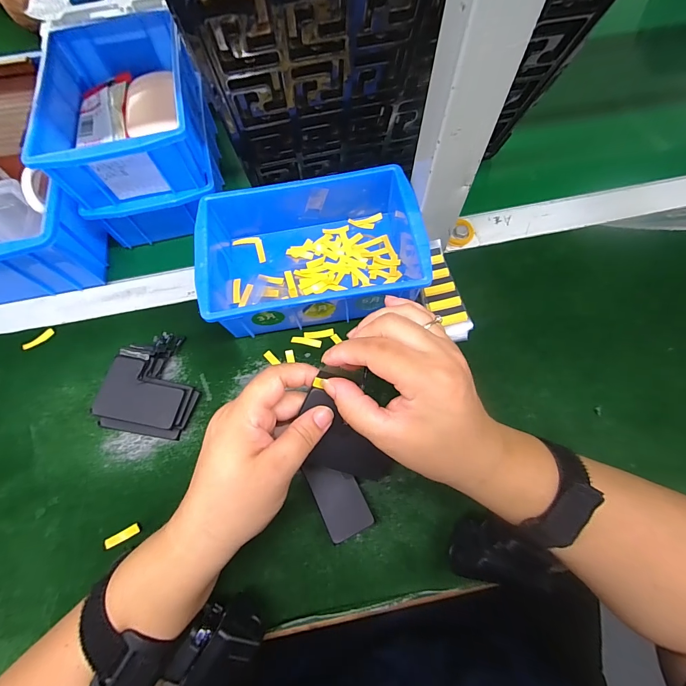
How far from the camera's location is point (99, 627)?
0.188 meters

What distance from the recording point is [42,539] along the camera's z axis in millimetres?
277

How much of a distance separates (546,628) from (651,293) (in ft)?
1.024

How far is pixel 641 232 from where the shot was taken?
0.363 meters

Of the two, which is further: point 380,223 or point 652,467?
point 380,223

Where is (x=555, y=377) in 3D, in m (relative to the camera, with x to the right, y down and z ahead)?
(0.194, 0.032, 0.310)

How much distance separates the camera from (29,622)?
0.853ft

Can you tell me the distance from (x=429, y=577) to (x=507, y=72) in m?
0.347

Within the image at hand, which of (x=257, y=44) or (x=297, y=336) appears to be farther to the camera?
(x=297, y=336)

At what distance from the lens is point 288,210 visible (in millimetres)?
351

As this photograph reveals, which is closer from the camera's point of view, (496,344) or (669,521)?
(669,521)

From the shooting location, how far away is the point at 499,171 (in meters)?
1.183

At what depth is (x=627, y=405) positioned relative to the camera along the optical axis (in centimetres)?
29.6

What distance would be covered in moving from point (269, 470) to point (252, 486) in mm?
12

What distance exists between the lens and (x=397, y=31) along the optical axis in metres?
0.229

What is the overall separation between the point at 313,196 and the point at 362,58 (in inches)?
4.67

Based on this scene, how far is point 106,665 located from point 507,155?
1431 mm

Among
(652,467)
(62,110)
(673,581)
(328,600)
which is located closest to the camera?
(673,581)

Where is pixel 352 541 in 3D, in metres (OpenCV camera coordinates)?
(0.007, 0.156, 0.268)

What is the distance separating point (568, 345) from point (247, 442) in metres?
0.302

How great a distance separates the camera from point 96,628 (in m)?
0.188

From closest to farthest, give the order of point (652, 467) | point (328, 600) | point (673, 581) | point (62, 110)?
point (673, 581) < point (328, 600) < point (652, 467) < point (62, 110)

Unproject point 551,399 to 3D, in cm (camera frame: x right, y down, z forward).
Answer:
(18.5, 5.0, 30.1)
